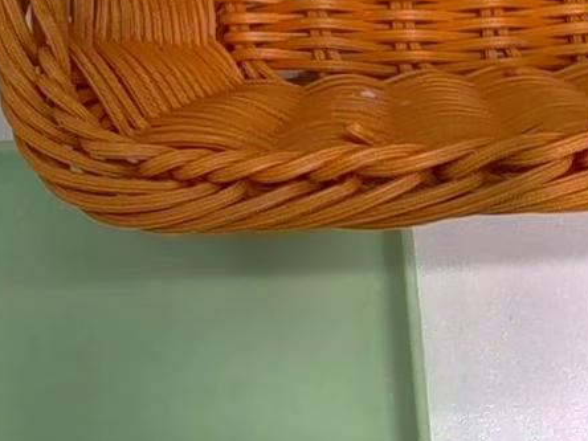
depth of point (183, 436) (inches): 9.3
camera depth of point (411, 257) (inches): 9.6
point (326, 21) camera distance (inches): 9.2
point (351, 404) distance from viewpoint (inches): 9.3
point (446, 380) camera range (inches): 9.6
